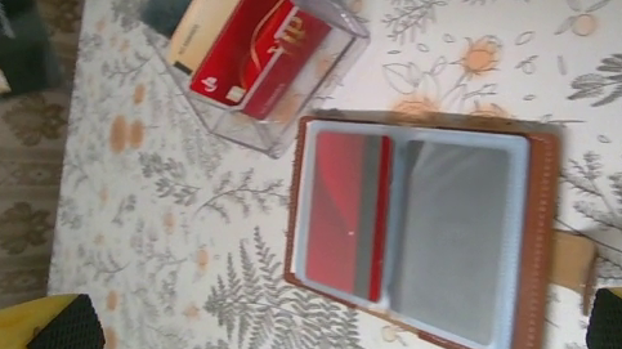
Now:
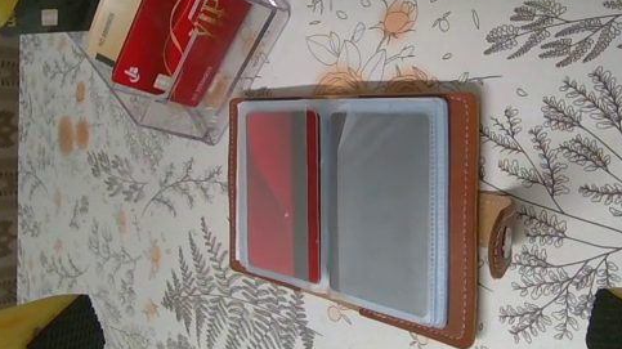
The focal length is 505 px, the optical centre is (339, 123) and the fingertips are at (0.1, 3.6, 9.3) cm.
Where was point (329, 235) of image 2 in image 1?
[394, 256]
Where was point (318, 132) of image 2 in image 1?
[392, 156]
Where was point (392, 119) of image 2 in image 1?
[470, 152]
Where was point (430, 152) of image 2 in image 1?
[507, 187]
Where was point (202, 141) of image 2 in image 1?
[265, 153]
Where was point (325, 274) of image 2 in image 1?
[385, 295]
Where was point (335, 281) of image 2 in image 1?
[396, 302]
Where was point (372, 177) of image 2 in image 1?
[445, 205]
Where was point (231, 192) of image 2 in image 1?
[291, 206]
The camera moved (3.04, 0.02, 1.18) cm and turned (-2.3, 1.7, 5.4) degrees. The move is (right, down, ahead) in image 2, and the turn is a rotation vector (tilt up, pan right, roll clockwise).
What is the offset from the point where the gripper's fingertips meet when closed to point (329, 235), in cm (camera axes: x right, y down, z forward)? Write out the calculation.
In image 1: (394, 256)
Lens distortion: small
With the camera's turn undone = (394, 256) rotated by (2.3, -1.7, -5.4) degrees = (390, 229)
Shift in x = 390 − 329 = 61 px
Pixels from centre = 390 − 339 = 51 px
Depth = (focal length × move right − pixels from centre × move ahead) ÷ shift = (505 × 3.04 − 51 × 1.18) ÷ 61 = (1535.2 − 60.18) ÷ 61 = 1475.02 ÷ 61 = 24.2 cm
Right of the camera = (x − centre x) × depth ÷ focal length = (329 − 339) × 24.2 ÷ 505 = -0.5 cm
Down from the camera = (y − centre y) × depth ÷ focal length = (235 − 123) × 24.2 ÷ 505 = 5.4 cm
From the fingertips = (right, down, depth) − fingertips = (-0.5, 5.4, 24.2) − (0.1, 3.6, 9.3) = (-0.6, 1.8, 14.9) cm
Between the fingers? no
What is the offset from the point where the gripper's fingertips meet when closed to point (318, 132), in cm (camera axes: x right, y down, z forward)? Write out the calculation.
In image 1: (392, 156)
Lens distortion: small
With the camera's turn undone = (392, 156) rotated by (2.3, -1.7, -5.4) degrees = (379, 131)
Shift in x = 379 − 318 = 61 px
Pixels from centre = 379 − 339 = 40 px
Depth = (focal length × move right − pixels from centre × move ahead) ÷ shift = (505 × 3.04 − 40 × 1.18) ÷ 61 = (1535.2 − 47.2) ÷ 61 = 1488 ÷ 61 = 24.4 cm
Right of the camera = (x − centre x) × depth ÷ focal length = (318 − 339) × 24.4 ÷ 505 = -1.0 cm
Down from the camera = (y − centre y) × depth ÷ focal length = (132 − 123) × 24.4 ÷ 505 = 0.4 cm
From the fingertips = (right, down, depth) − fingertips = (-1.0, 0.4, 24.4) − (0.1, 3.6, 9.3) = (-1.1, -3.2, 15.1) cm
Between the fingers? no
